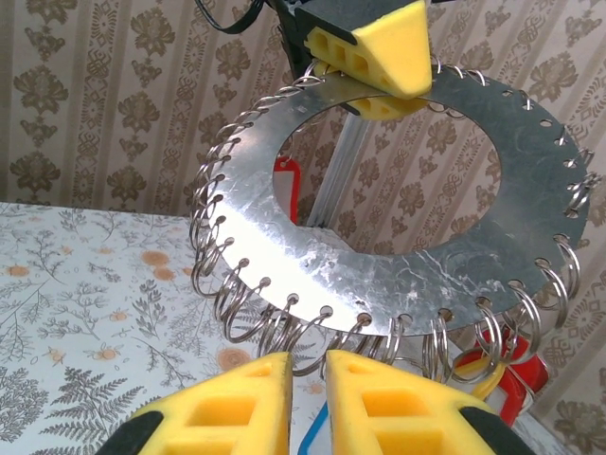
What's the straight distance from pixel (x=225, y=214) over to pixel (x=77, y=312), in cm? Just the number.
36.0

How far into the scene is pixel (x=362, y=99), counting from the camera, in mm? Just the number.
178

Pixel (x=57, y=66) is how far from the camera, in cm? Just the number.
56.2

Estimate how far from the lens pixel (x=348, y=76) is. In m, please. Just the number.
0.183

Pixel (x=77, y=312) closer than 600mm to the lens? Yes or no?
yes

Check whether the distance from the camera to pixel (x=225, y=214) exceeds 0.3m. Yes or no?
no

